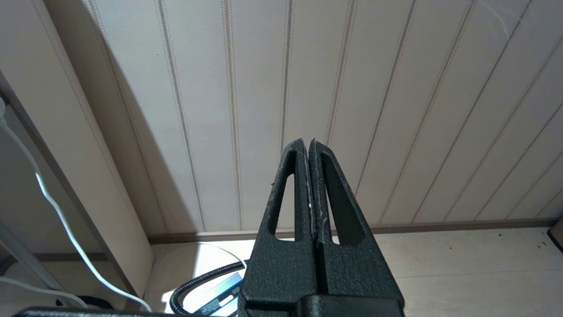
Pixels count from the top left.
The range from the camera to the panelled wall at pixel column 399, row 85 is 769 mm.
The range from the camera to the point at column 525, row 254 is 1158 mm.
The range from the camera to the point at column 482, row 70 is 748 mm.
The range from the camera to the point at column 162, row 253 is 1109 mm.
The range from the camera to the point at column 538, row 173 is 1030 mm.
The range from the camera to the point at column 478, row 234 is 1203 mm.
